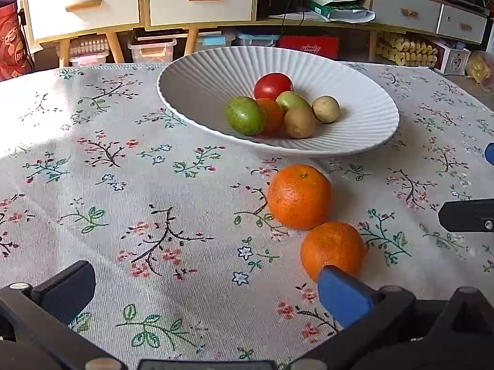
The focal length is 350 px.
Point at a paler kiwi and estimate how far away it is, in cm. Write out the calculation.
Pixel: (326, 109)
Edge pixels: (322, 95), (330, 123)
Size in pixels = √((330 − 322)² + (123 − 95)²) = 29 px
Real size ≈ 2.5 cm
Depth = focal length × real size / size in pixels = 350 × 2.5 / 29 = 30.2 cm
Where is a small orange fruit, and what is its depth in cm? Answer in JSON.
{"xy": [272, 116], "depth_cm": 27.1}
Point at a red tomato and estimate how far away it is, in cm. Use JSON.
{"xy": [272, 84], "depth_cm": 31.1}
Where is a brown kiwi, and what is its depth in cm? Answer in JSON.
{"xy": [300, 122], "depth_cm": 26.6}
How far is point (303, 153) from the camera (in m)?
0.209
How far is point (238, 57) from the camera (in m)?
0.360
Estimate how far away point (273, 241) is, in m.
0.209
